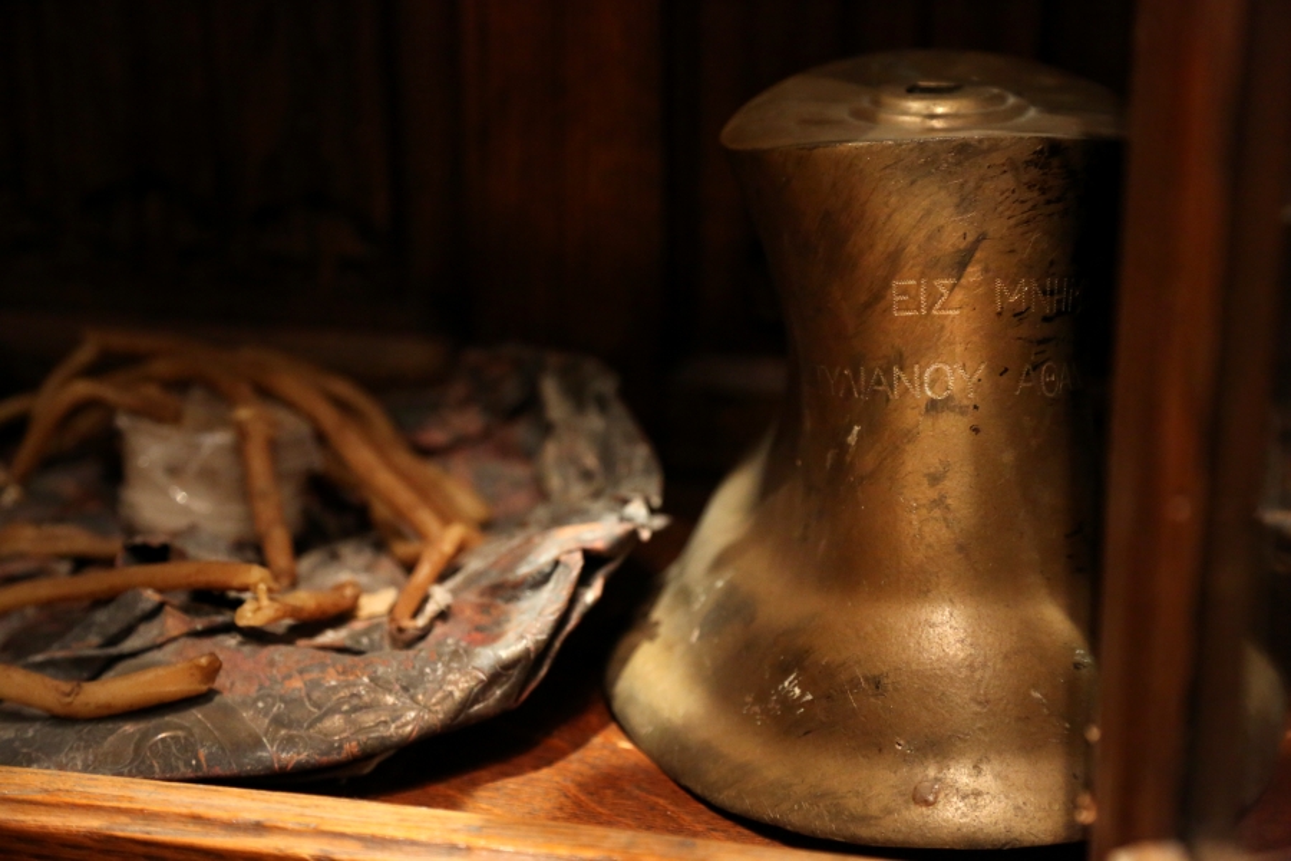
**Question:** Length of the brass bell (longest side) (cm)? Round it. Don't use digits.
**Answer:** nineteen centimetres

